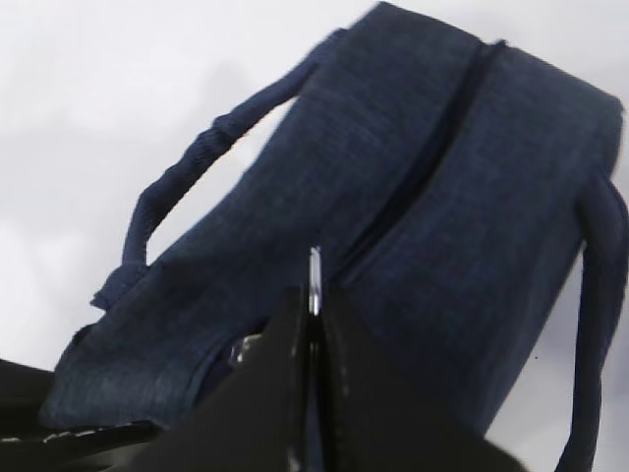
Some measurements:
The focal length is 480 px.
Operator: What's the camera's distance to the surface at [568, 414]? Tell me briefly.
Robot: Looks like 27.6 cm.
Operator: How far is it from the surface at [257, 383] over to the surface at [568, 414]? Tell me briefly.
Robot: Roughly 26.4 cm.
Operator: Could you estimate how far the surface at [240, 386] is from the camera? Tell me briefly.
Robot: It's roughly 7.6 cm from the lens.
